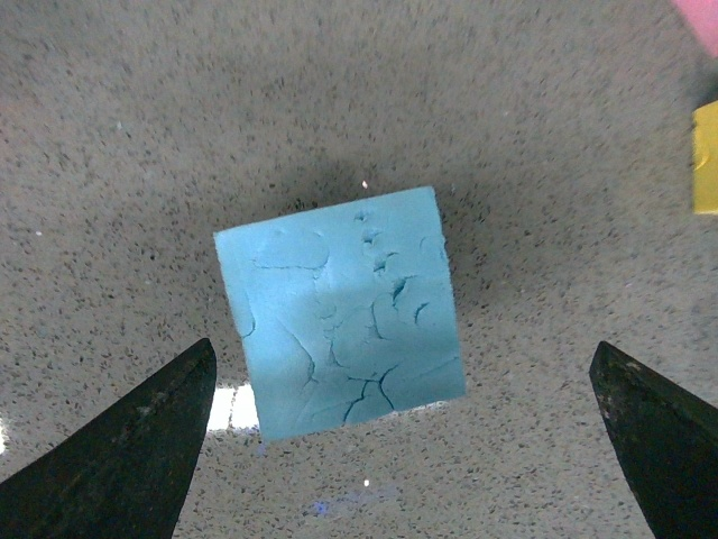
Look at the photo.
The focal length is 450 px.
Question: How far away does pixel <498, 245> sit from the point where this was shot? Answer in a sentence.
Answer: Seen from the camera, pixel <498, 245> lies at a depth of 9.8 in.

Question: is pixel <248, 16> nearer to camera compared to pixel <180, 414>
Answer: no

Question: depth from camera for pixel <174, 231>
Answer in a sentence.
Answer: In this image, the depth of pixel <174, 231> is roughly 9.1 in.

Question: Need depth of pixel <122, 70> from the camera. Answer in a sentence.
Answer: Pixel <122, 70> appears at a camera distance of 9.1 in.

Question: Can you tell if pixel <502, 417> is closer to the camera than pixel <247, 249>?
Answer: no

Question: In three-dimensional space, how far apart are pixel <502, 417> and pixel <498, 245>? Answer in a sentence.
Answer: A string stretched from pixel <502, 417> to pixel <498, 245> would measure 3.7 in.

